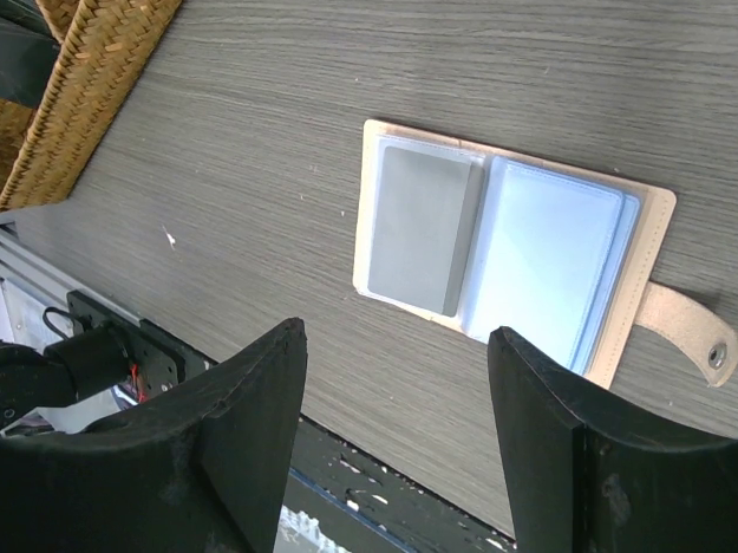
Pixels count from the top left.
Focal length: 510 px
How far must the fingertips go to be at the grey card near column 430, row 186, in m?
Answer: Approximately 0.128 m.
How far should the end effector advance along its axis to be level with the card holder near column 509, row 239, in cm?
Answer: The card holder near column 509, row 239: 8.8 cm.
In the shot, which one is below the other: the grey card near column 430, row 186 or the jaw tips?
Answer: In the shot, the jaw tips are below the grey card near column 430, row 186.
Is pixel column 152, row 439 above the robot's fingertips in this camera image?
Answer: No.
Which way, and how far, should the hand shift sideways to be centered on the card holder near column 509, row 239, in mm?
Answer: I'd say 53 mm right.
